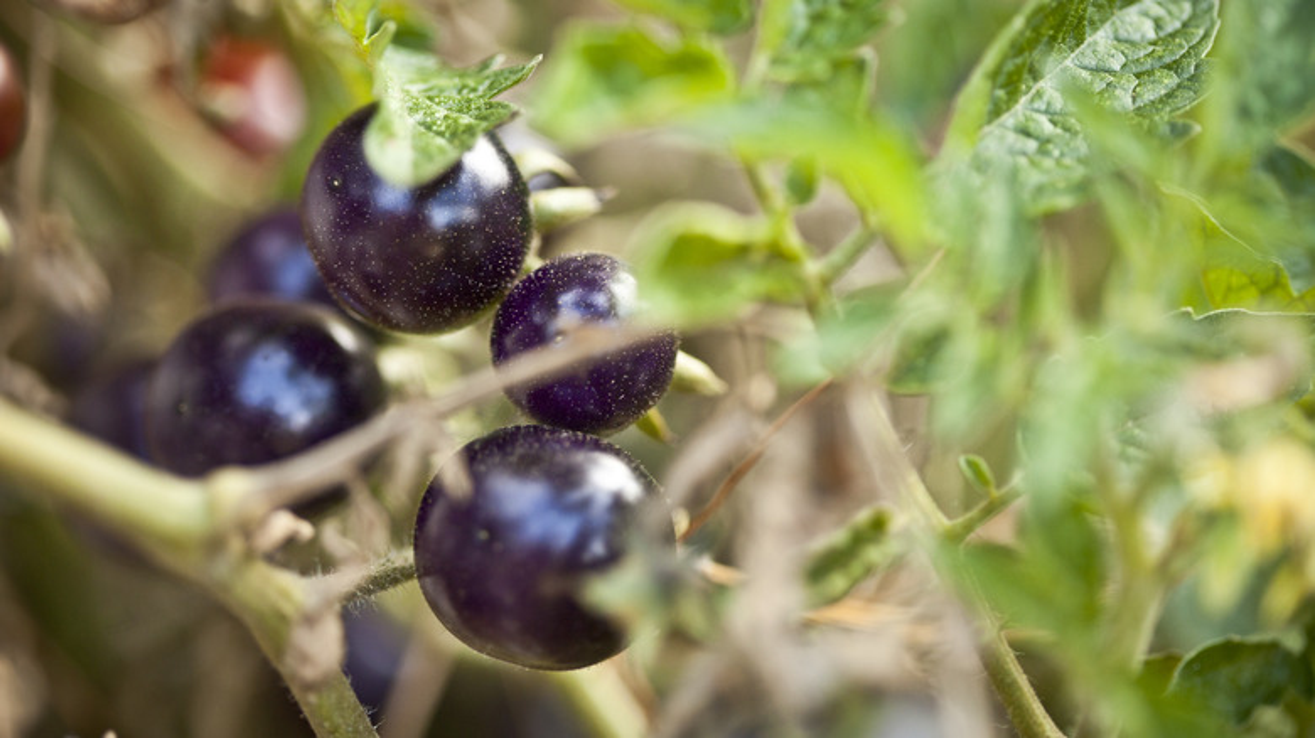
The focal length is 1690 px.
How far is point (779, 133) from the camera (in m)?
0.184
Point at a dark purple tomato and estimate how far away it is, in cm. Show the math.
Location: (533, 545)
Opposite edges: (466, 642), (607, 443)
Size in the image = √((607 − 466)² + (642 − 443)²) = 244 px
True size ≈ 3.0 cm
Depth = focal length × true size ÷ size in the image = 1690 × 3.0 ÷ 244 = 20.8 cm
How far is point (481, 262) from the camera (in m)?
0.226
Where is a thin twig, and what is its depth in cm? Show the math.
Location: (749, 462)
Opposite edges: (681, 540), (826, 379)
Size in the image = √((826 − 681)² + (540 − 379)²) = 217 px
True size ≈ 3.3 cm
Depth = focal length × true size ÷ size in the image = 1690 × 3.3 ÷ 217 = 25.7 cm
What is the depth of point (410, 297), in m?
0.225
